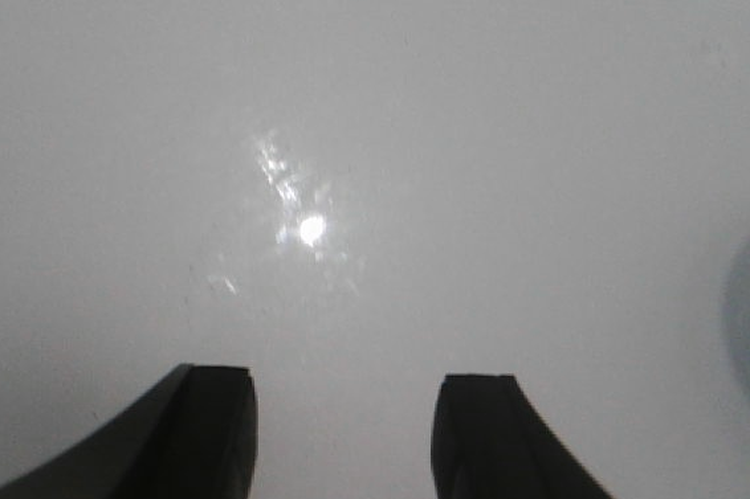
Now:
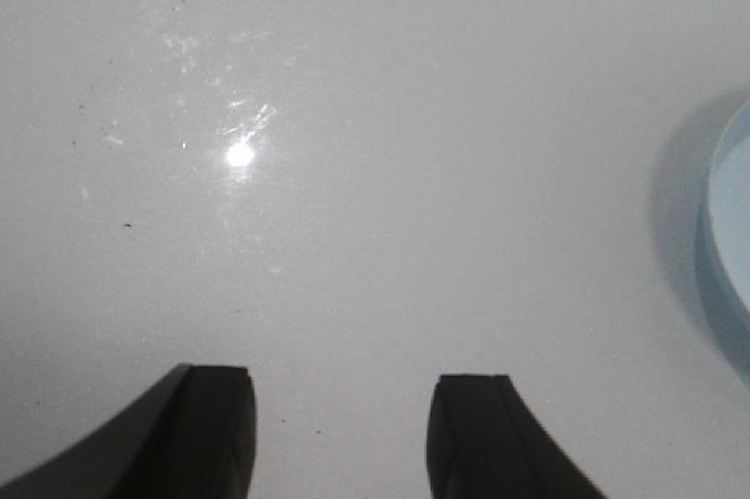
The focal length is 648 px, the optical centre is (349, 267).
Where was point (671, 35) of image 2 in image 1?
[723, 146]
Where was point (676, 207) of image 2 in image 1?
[747, 318]
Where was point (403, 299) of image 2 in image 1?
hidden
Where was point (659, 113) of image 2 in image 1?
[719, 224]
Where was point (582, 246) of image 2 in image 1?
[656, 364]
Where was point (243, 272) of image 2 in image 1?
[335, 407]
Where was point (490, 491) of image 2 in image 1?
on the gripper
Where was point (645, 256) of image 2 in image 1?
[721, 370]
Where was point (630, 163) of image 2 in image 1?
[695, 277]
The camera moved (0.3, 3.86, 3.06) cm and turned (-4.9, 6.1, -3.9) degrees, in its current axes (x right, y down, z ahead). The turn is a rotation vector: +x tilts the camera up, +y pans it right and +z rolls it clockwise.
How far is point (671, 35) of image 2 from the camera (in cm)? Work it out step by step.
Match in image 1: (723, 146)
Lens distortion: small
With the camera's turn undone = (723, 146) rotated by (4.9, -6.1, 3.9) degrees = (650, 119)
Parallax in y = 119 - 35 = 84 px
Pixels from centre = 119 - 267 = -148 px
Depth = (focal length × move down - pixels from centre × move ahead) / parallax = (648 × 3.86 - (-148) × 3.06) / 84 = (2501.28 - (-452.88)) / 84 = 2954.16 / 84 = 35.2 cm
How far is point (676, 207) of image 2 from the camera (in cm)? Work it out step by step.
Match in image 1: (747, 318)
Lens distortion: small
With the camera's turn undone = (747, 318) rotated by (4.9, -6.1, 3.9) degrees = (654, 284)
Parallax in y = 284 - 207 = 77 px
Pixels from centre = 284 - 267 = 17 px
Depth = (focal length × move down - pixels from centre × move ahead) / parallax = (648 × 3.86 - 17 × 3.06) / 77 = (2501.28 - 52.02) / 77 = 2449.26 / 77 = 31.8 cm
